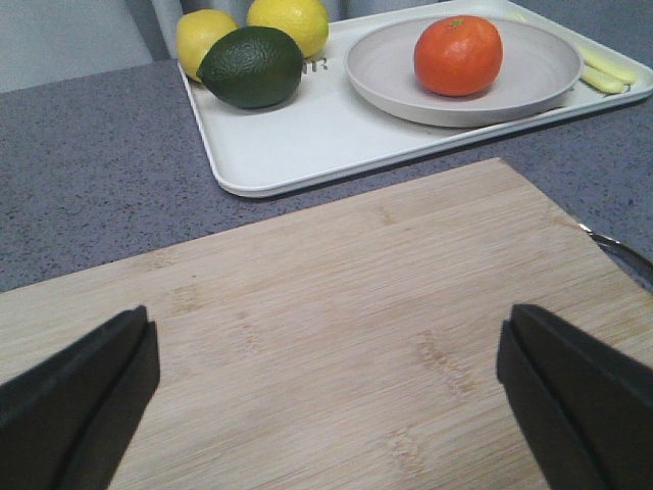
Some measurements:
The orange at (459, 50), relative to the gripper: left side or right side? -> Looks like right.
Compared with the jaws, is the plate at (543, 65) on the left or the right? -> Right.
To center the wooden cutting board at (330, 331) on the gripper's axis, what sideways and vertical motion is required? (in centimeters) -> Go 0.3 centimeters right and 6.1 centimeters down.
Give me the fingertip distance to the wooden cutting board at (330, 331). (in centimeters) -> About 12.6 centimeters.
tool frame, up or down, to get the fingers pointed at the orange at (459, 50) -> It's up.
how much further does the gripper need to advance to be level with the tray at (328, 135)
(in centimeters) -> The tray at (328, 135): 30.1 centimeters.
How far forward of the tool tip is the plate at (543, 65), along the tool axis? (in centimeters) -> I'd say 38.0 centimeters.
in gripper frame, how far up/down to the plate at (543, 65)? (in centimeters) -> Go 4.5 centimeters up.
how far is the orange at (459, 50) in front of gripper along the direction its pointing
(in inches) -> 12.3 inches.
